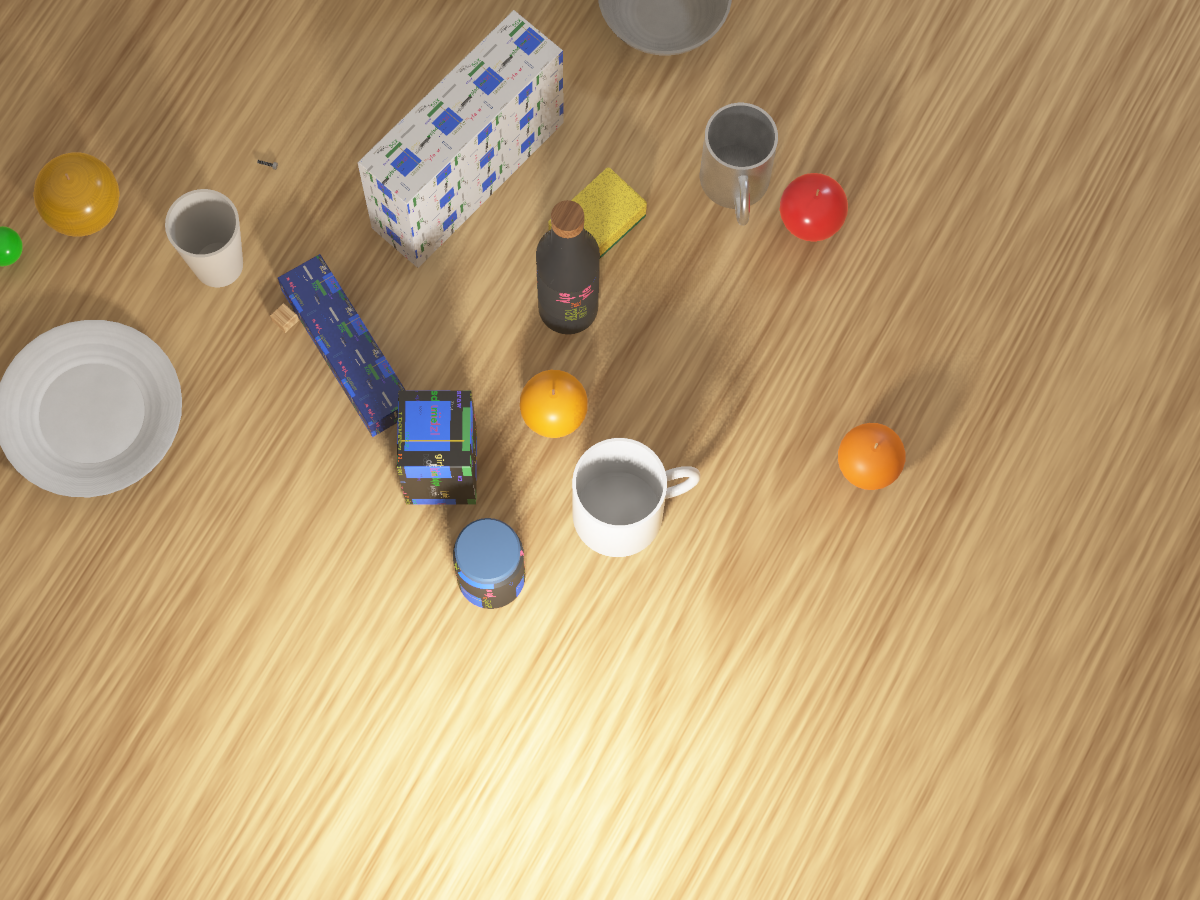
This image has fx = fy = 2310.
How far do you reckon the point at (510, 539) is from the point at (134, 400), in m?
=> about 0.42 m
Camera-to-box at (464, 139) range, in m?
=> about 2.17 m
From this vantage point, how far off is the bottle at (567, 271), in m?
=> about 2.14 m
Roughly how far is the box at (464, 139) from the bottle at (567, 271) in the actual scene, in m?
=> about 0.16 m
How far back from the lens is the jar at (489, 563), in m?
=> about 2.11 m
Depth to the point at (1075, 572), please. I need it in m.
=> about 2.22 m
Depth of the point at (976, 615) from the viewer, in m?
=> about 2.21 m
